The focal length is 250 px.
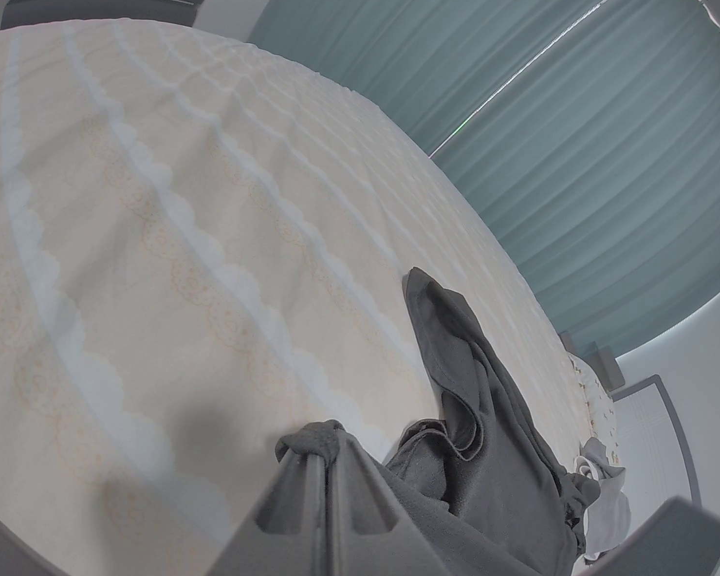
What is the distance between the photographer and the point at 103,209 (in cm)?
8.2

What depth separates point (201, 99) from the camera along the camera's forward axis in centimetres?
17.9

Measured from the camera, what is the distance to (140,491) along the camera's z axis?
0.047m

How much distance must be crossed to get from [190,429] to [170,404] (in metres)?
0.012

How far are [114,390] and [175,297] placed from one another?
46 mm

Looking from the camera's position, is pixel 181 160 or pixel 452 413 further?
pixel 452 413

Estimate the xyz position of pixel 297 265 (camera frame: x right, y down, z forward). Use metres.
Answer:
(-0.038, -0.014, 0.151)

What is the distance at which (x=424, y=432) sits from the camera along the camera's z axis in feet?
0.440

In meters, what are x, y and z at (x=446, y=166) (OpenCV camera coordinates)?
(0.490, -0.673, 1.322)

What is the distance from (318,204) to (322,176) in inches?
2.08

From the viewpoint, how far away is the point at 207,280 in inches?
4.17

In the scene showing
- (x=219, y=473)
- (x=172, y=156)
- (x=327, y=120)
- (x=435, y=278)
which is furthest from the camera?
(x=327, y=120)

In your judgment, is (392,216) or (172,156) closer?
(172,156)

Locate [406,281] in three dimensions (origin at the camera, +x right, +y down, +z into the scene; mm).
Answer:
(43, -6, 235)

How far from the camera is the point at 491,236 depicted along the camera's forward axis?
0.969 m

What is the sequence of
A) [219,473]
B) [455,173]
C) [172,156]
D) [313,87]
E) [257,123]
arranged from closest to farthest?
1. [219,473]
2. [172,156]
3. [257,123]
4. [313,87]
5. [455,173]

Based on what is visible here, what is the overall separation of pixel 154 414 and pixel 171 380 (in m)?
0.014

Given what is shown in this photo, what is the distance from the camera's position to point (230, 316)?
105 millimetres

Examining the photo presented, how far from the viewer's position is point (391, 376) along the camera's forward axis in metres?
0.156

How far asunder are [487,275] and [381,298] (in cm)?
39.5

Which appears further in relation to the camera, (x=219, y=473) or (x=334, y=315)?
(x=334, y=315)

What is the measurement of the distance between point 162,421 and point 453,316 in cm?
23.0

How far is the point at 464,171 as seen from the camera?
4.244 ft
